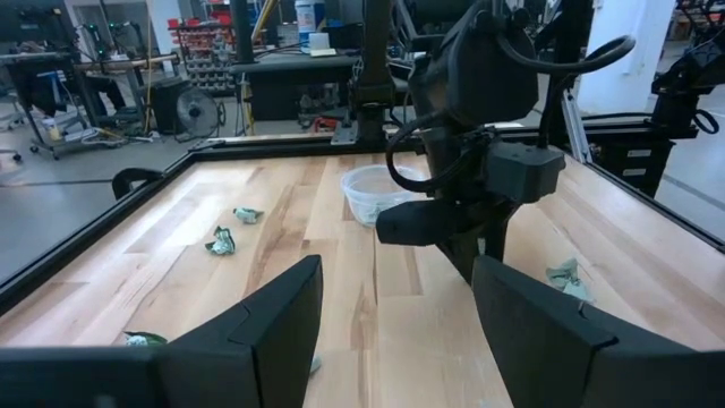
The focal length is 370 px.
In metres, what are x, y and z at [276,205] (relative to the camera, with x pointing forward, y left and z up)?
(0.537, 0.130, 0.003)

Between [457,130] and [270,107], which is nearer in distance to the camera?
[457,130]

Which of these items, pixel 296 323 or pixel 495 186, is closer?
pixel 296 323

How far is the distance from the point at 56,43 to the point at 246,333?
4.576 metres

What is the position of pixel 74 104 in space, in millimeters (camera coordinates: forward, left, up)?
(3530, 2837, 1002)

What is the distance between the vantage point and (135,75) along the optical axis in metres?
3.462

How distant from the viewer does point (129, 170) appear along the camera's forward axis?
60.5cm

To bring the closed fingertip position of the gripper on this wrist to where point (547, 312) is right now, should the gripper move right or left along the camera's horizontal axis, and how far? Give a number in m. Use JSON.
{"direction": "right", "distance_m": 0.025}

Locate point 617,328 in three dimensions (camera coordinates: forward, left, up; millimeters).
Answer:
(64, -44, -21)

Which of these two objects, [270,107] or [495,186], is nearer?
[495,186]

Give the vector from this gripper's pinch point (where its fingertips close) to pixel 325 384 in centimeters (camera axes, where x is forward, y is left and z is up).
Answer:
(16.5, 4.0, -11.4)

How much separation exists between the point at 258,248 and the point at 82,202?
2.772 metres

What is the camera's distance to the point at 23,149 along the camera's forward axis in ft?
11.542

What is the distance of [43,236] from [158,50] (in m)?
2.541

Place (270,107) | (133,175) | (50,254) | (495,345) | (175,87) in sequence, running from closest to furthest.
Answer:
(495,345) → (50,254) → (133,175) → (270,107) → (175,87)

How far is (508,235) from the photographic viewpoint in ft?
1.457

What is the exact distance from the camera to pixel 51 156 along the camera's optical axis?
340.4 centimetres

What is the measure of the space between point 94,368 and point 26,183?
3876 mm

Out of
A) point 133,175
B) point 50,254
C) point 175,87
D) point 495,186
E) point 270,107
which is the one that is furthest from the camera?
point 175,87

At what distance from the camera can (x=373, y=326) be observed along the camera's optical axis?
1.059 ft

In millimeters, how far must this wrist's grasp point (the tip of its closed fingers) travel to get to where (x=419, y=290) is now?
264

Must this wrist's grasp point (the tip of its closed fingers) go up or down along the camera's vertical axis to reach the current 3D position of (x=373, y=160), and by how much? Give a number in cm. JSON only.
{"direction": "up", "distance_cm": 10.8}

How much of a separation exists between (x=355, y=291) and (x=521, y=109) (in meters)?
0.223

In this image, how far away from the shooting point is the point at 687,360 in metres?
0.043

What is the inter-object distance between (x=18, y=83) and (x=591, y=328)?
453.0cm

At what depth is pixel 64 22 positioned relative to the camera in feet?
10.819

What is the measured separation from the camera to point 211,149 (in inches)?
29.39
